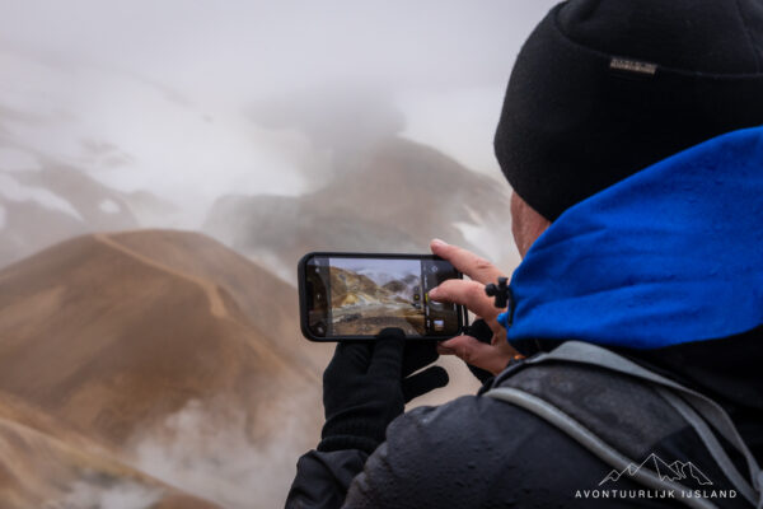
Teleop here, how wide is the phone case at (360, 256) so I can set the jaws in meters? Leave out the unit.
0.081

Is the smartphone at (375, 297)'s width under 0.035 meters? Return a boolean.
false

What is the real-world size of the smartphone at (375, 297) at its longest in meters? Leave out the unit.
0.160

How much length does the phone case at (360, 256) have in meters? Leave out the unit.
0.155

